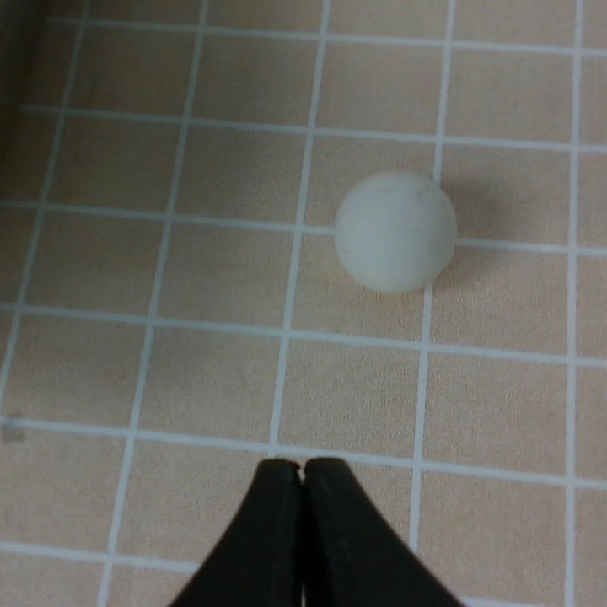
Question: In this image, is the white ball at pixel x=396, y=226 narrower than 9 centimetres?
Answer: Yes.

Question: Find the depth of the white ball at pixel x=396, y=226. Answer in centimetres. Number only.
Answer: 23.6

